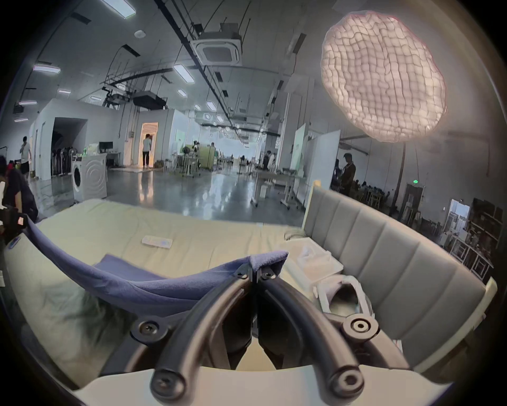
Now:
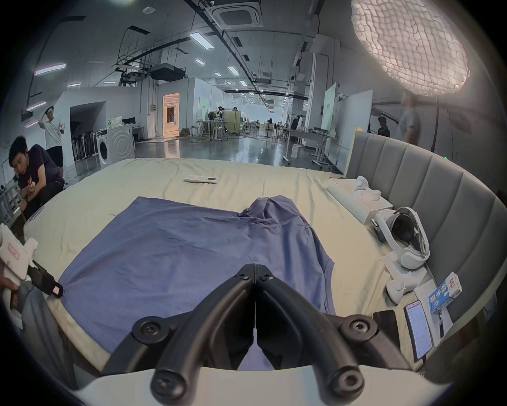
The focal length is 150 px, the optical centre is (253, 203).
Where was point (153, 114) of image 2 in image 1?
[131, 141]
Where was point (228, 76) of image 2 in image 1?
[207, 110]
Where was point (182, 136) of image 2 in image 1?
[156, 167]
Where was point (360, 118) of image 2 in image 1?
[327, 157]
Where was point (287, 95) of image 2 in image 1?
[261, 132]
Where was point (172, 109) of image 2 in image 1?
[150, 136]
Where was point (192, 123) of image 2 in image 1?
[166, 155]
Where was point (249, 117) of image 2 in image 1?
[224, 152]
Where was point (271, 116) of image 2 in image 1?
[244, 151]
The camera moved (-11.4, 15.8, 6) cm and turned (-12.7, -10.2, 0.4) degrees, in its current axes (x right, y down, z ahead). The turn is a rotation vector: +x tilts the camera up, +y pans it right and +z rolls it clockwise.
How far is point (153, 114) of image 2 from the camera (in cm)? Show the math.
Match in image 1: (131, 141)
Lens distortion: too large to triangulate
Depth ~ 545.8 cm
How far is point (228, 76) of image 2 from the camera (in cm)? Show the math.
Match in image 1: (207, 110)
Lens distortion: too large to triangulate
Depth ~ 548.7 cm
